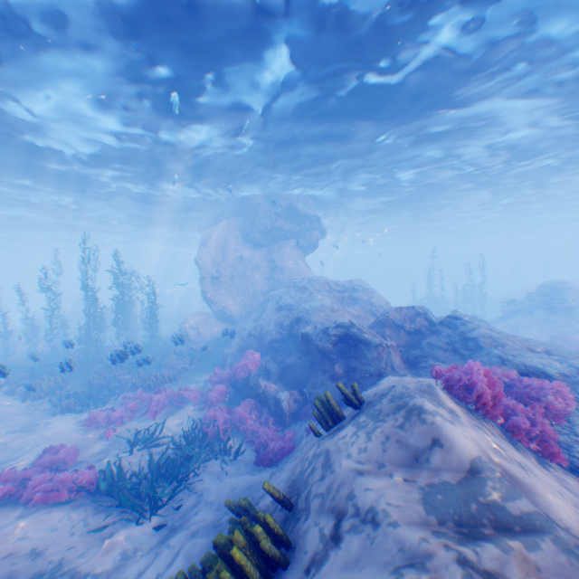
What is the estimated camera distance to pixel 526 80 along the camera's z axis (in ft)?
36.4

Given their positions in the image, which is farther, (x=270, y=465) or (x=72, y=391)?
(x=72, y=391)

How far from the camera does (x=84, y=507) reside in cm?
701

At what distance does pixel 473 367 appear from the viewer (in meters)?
5.32

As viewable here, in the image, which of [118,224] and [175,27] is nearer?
[175,27]

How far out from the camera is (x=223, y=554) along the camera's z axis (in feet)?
12.3

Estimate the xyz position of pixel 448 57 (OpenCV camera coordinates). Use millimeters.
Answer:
(5382, -7865, 9812)

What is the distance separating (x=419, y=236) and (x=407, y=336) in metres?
46.9

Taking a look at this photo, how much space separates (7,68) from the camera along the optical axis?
960 cm

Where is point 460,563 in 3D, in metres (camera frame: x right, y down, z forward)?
(1.36, 2.19, 2.31)

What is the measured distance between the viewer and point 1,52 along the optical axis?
8977 mm

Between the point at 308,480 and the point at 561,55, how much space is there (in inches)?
600

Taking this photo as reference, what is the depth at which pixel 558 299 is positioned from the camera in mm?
20766

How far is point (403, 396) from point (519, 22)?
1144cm

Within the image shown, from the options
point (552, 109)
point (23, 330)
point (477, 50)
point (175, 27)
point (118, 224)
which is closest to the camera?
point (175, 27)

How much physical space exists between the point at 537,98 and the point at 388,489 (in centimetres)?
1656

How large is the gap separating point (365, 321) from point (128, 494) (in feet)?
37.4

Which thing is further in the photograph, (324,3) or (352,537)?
(324,3)

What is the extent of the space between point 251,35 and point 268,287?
1565cm

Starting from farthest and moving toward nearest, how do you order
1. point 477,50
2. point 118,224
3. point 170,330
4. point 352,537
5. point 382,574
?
point 118,224
point 170,330
point 477,50
point 352,537
point 382,574

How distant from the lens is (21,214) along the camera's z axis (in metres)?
28.0

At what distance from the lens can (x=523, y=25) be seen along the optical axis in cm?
866

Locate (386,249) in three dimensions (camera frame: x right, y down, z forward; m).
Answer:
(24.42, -10.11, 72.69)
